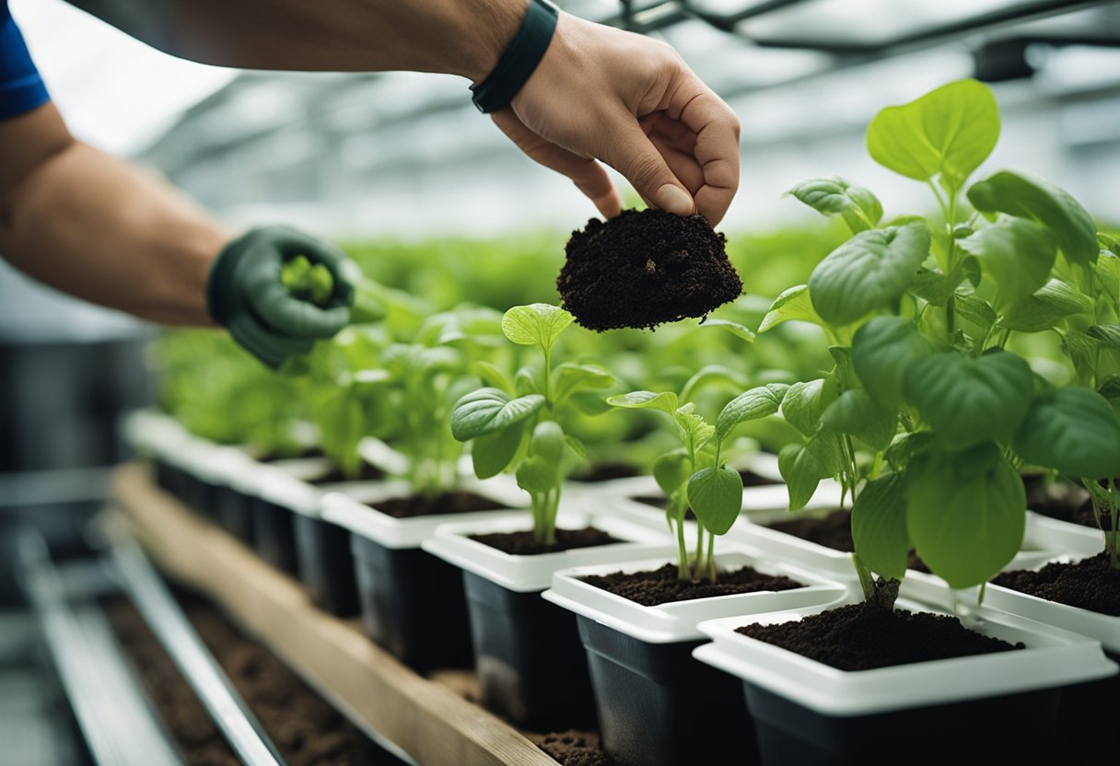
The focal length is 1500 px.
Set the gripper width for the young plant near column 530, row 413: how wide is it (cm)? 7.4 centimeters
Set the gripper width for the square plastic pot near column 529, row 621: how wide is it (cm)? 11.6 centimeters
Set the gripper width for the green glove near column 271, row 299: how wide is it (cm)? 9.8 centimeters
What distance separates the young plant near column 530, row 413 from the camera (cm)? 76.3 centimeters
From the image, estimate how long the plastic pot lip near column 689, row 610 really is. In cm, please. 14.2 centimeters
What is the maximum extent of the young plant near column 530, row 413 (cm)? 12.2 centimeters
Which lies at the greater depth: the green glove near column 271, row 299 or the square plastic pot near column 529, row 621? the green glove
